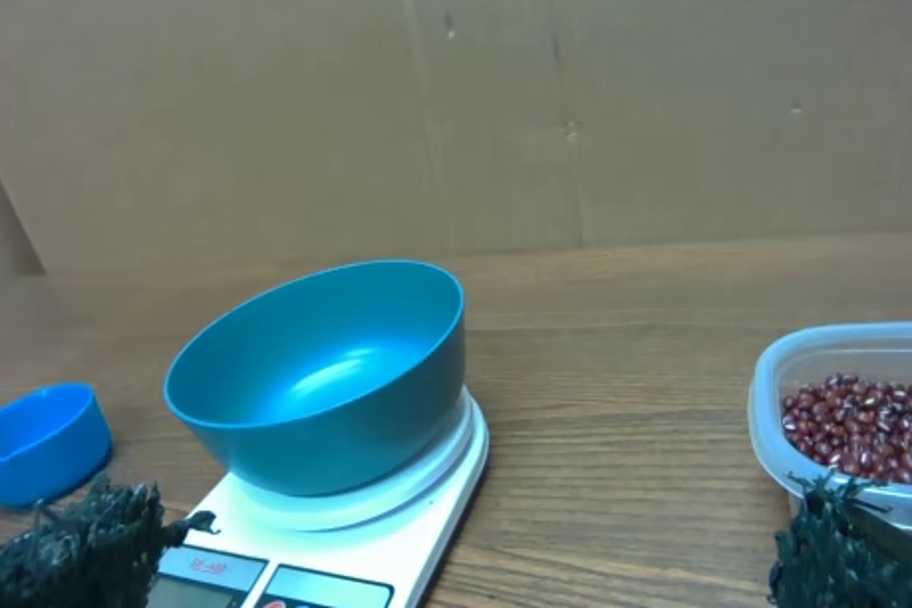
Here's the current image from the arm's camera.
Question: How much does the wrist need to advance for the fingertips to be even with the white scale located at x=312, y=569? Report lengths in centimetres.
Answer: 15.2 cm

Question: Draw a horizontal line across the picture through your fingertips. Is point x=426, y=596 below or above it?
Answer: below

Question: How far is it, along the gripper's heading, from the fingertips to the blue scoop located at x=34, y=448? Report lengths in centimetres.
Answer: 25.9 cm

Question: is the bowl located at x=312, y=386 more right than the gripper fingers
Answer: no

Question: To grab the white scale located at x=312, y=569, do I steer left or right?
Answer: left

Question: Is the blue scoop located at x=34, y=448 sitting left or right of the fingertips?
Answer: left

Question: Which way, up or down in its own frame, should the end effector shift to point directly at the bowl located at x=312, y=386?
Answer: down

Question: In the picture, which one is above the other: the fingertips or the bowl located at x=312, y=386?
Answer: the bowl located at x=312, y=386

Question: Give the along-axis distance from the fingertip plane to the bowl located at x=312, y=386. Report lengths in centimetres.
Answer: 28.1 cm

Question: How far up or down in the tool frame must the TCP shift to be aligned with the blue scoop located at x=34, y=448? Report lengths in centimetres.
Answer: 19.7 cm down

